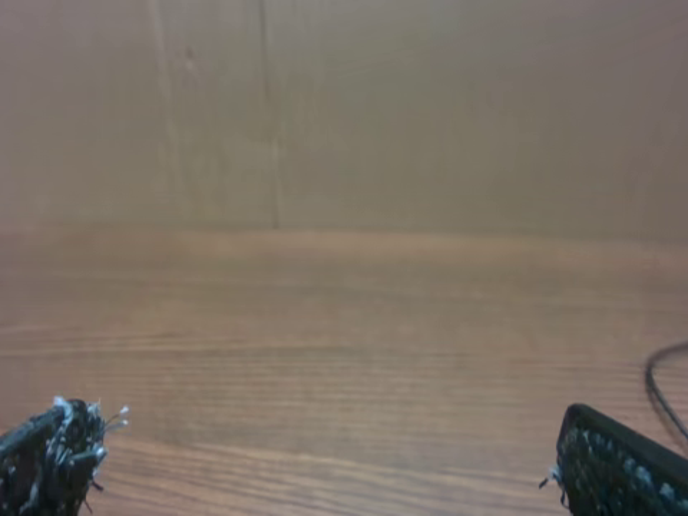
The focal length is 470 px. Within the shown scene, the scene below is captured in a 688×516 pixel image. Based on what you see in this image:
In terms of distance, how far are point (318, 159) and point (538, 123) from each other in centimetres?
27.2

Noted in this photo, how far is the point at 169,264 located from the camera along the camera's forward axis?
567 mm

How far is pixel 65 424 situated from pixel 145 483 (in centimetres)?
25.5

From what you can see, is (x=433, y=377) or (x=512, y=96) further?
(x=512, y=96)

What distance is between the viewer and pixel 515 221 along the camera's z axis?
24.12 inches

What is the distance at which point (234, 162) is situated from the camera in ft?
2.059

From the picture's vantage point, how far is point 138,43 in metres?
0.575

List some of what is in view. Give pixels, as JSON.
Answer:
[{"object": "cables", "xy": [650, 374]}]

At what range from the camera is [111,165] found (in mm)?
652

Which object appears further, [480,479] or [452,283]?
[452,283]

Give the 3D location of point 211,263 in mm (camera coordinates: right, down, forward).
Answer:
(-163, 6, 568)

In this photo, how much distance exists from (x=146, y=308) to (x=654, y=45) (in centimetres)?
61.3

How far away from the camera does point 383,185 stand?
2.016 ft

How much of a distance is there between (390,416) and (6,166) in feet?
2.230

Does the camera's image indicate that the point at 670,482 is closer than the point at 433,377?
Yes

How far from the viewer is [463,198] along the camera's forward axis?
1.996 ft

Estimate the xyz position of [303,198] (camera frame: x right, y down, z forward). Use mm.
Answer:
(-56, -82, 637)

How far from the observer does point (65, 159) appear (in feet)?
2.155
